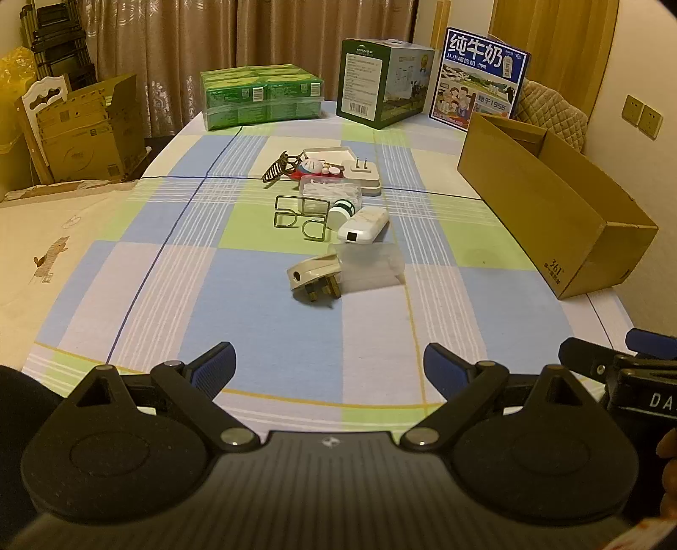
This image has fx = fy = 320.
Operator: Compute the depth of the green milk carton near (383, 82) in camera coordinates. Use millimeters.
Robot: ~595 millimeters
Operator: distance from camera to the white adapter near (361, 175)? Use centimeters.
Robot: ~46.2 centimeters
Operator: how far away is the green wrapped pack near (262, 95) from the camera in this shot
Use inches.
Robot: ~23.4 inches
